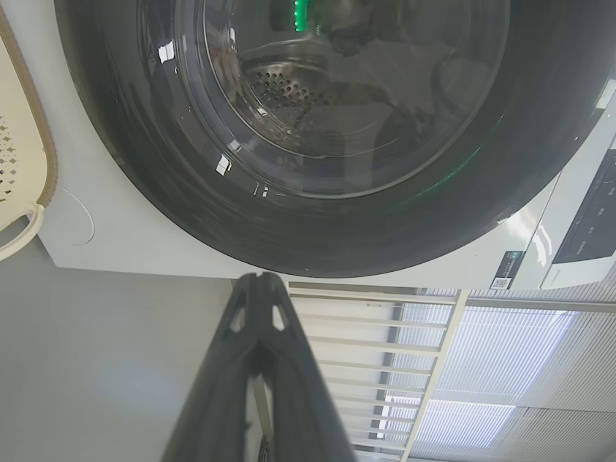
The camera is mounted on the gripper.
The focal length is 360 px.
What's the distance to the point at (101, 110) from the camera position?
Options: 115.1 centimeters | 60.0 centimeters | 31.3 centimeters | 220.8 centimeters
31.3 centimeters

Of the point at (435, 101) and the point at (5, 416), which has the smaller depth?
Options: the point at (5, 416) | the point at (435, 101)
the point at (435, 101)

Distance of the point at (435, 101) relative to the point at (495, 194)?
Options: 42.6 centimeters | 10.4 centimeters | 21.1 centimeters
10.4 centimeters

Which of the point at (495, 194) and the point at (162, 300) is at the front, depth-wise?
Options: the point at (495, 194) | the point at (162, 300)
the point at (495, 194)

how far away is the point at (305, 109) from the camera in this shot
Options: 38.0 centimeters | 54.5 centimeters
38.0 centimeters

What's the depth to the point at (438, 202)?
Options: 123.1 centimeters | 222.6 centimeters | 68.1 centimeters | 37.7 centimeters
37.7 centimeters

